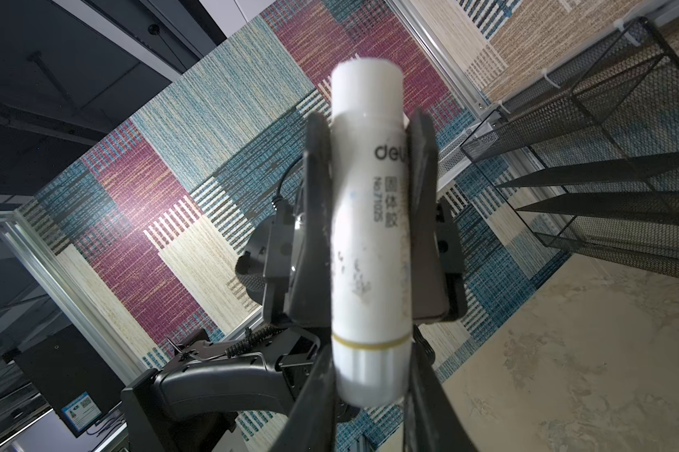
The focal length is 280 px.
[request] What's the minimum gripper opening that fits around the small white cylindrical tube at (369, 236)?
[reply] The real width of the small white cylindrical tube at (369, 236) is roughly 0.023 meters.
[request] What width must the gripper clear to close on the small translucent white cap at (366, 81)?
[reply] The estimated width of the small translucent white cap at (366, 81) is 0.021 meters.
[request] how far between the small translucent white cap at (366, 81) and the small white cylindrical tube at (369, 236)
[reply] Measured point to point, the small translucent white cap at (366, 81) and the small white cylindrical tube at (369, 236) are 0.041 meters apart.
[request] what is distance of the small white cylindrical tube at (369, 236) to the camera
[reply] Along the camera's viewing axis, the small white cylindrical tube at (369, 236) is 0.076 meters out.
